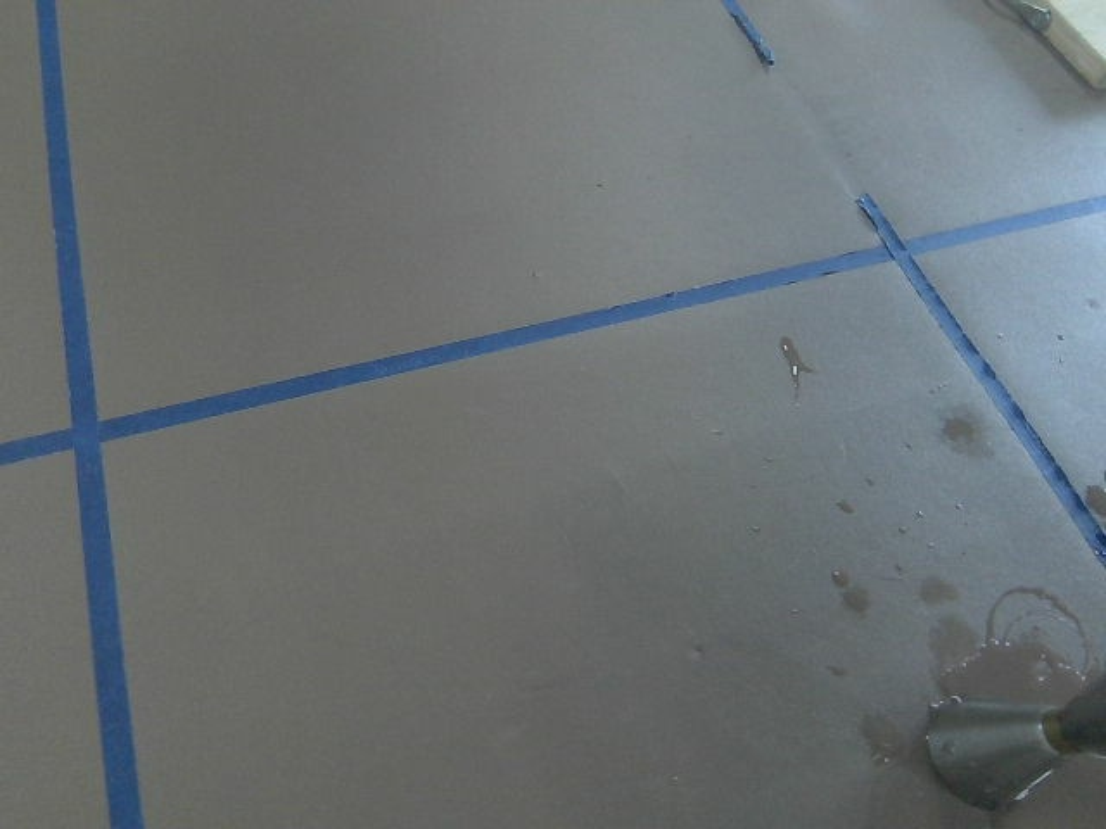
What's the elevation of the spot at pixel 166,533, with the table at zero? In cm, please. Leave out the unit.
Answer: 0.0
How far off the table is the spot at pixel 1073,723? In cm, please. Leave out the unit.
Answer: 5.8
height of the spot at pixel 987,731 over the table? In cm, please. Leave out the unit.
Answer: 2.1
